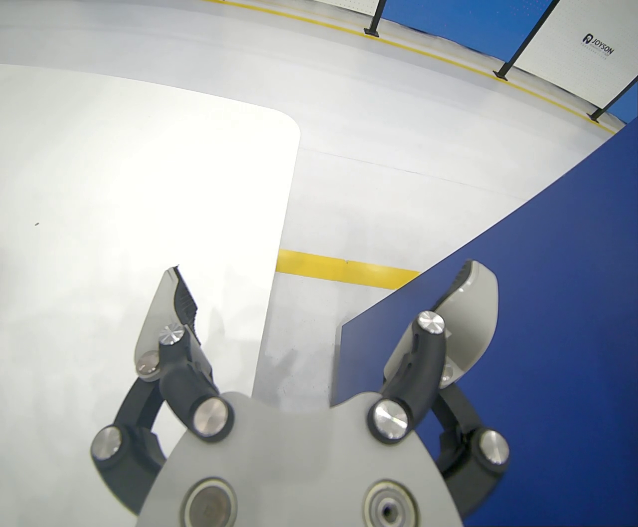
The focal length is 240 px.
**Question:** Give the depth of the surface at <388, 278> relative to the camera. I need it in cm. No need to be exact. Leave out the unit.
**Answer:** 106

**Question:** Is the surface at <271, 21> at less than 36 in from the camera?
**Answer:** No

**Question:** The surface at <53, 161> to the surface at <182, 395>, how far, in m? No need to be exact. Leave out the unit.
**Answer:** 0.34

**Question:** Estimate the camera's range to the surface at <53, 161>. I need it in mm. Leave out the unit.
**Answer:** 246

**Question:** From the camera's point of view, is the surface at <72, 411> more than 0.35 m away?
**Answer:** No

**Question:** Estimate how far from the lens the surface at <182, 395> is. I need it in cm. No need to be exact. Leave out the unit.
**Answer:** 7

